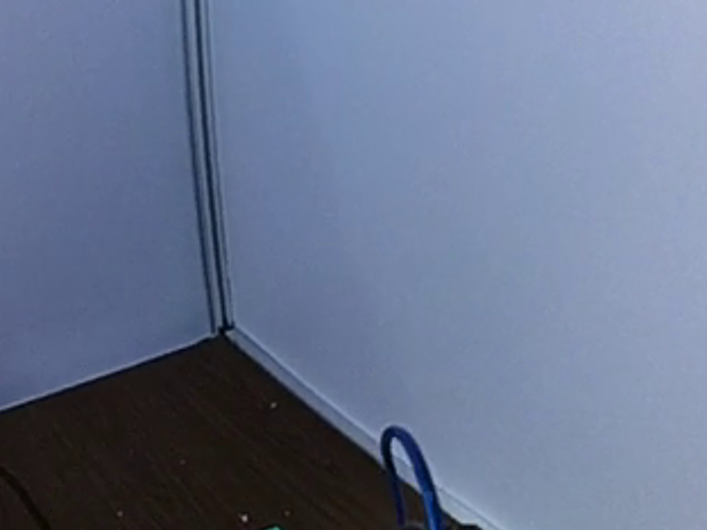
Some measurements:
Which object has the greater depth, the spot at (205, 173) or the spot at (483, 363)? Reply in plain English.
Between the spot at (205, 173) and the spot at (483, 363), the more distant from the lens is the spot at (205, 173).
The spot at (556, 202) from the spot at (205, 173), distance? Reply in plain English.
The estimated distance from the spot at (205, 173) to the spot at (556, 202) is 0.635 metres.
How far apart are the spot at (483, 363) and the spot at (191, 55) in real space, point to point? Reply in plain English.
The distance separating the spot at (483, 363) and the spot at (191, 55) is roughly 0.598 metres.
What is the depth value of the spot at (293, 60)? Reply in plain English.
The distance between the camera and the spot at (293, 60) comes out to 0.859 metres.
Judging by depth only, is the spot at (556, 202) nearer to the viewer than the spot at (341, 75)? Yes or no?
yes
